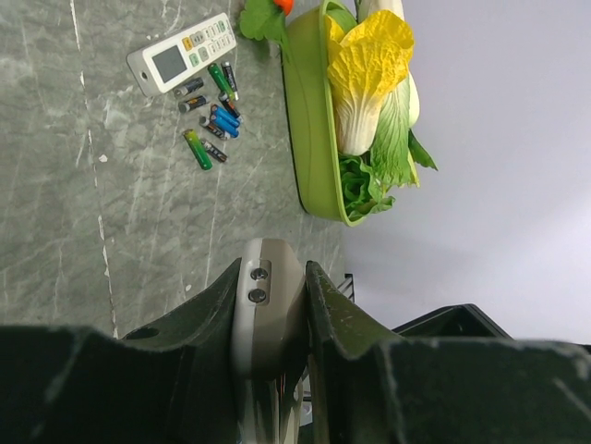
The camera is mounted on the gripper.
Can you tell how much farther the camera is from pixel x=412, y=106 than from pixel x=279, y=144, in cm? Tell me briefly. -> 12.0 centimetres farther.
Can you tell how much farther the camera is from pixel x=414, y=194 than from pixel x=395, y=68, in cm? Tell me briefly. -> 31.5 centimetres farther.
Can you tell how much farther the camera is from pixel x=219, y=247 than from pixel x=68, y=191, in cm? Tell me briefly. -> 15.4 centimetres farther.
So how far away from us is pixel x=564, y=89 in this picture, in cm? Tell me briefly. -> Somewhere near 64.8 centimetres.
Estimate, in the real 3D scene, the distance from pixel x=414, y=194 to pixel x=412, y=106. [cm] Tell me briefly. -> Estimated: 19.9 centimetres.
Work out how far pixel x=68, y=191 is from pixel x=279, y=144. [cm] Tell me briefly. -> About 33.6 centimetres apart.
